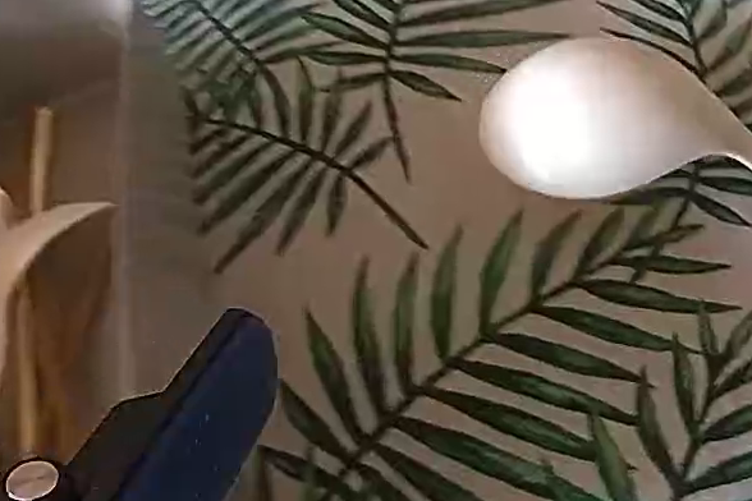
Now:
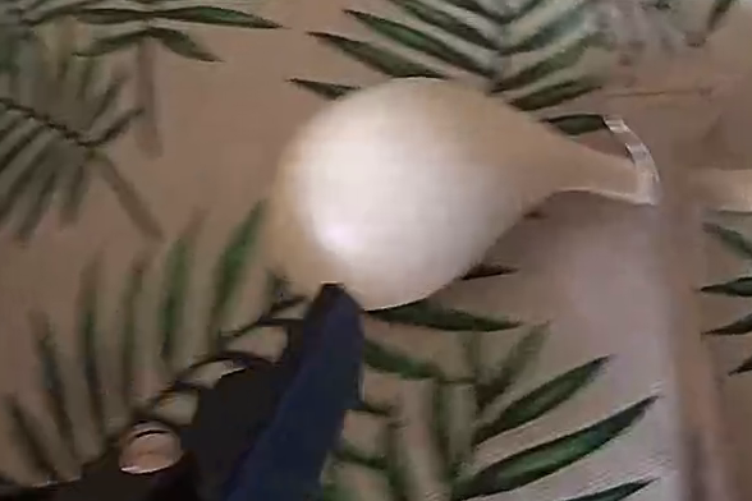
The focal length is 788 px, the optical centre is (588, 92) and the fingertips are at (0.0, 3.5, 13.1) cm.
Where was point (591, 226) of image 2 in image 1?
out of view
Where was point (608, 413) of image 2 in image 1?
out of view
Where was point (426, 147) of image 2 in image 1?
[654, 166]
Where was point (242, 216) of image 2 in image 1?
[500, 228]
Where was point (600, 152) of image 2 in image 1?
out of view
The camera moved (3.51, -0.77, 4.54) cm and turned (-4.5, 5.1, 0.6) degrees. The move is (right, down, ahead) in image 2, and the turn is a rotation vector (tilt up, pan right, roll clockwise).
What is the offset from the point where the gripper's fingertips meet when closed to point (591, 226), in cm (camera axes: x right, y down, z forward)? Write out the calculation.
Match in image 1: out of view, so can't triangulate
Depth ≈ 16.7 cm
Right of the camera = (x - centre x) · depth / focal length = (591 - 588) · 16.7 / 788 = 0.1 cm
Down from the camera = (y - centre y) · depth / focal length = (226 - 92) · 16.7 / 788 = 2.8 cm
Offset = (right, down, depth) - fingertips = (0.1, 2.8, 16.7) - (0.0, 3.5, 13.1) = (0.1, -0.7, 3.6) cm
Is that point where the fingertips would close? no
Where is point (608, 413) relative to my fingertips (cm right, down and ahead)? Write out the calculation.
Match in image 1: out of view, so can't triangulate
Depth ≈ 14.3 cm
Right of the camera ≈ 0.4 cm
Down from the camera ≈ 6.2 cm
Offset = (right, down, depth) - fingertips = (0.4, 6.2, 14.3) - (0.0, 3.5, 13.1) = (0.4, 2.7, 1.2) cm
Is that point where the fingertips would close? no
